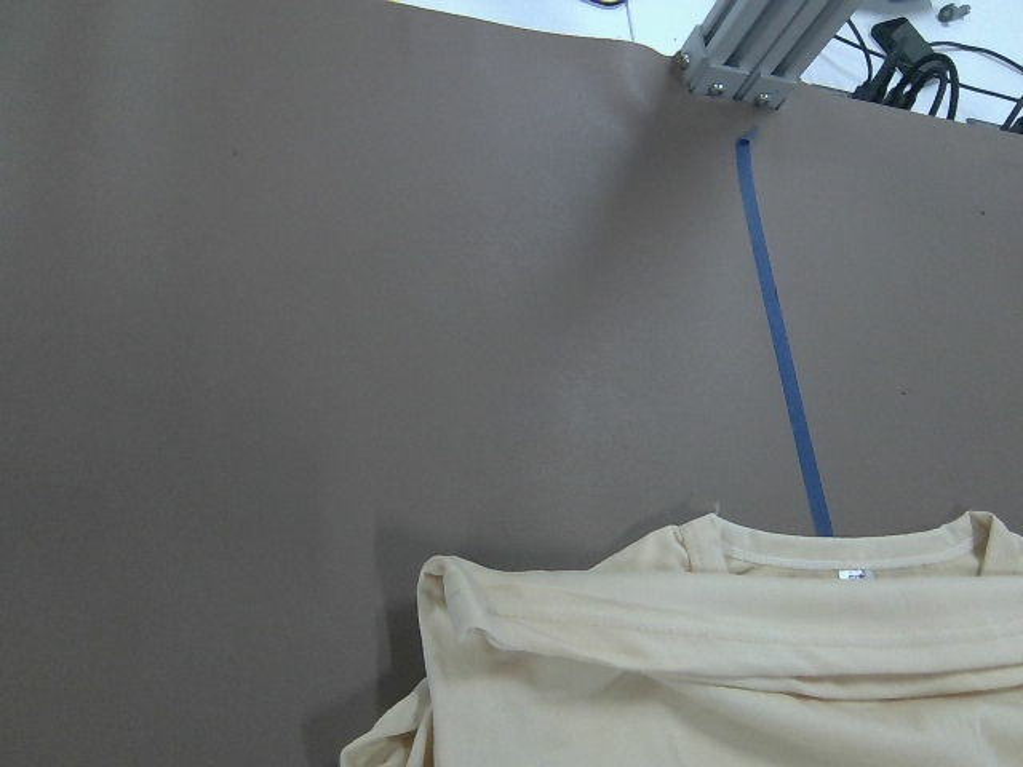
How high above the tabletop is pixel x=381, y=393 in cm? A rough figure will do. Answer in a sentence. Measured up from the tabletop, pixel x=381, y=393 is at 0 centimeters.
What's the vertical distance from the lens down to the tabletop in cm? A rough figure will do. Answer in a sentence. The lens's height over the tabletop is 30 centimeters.
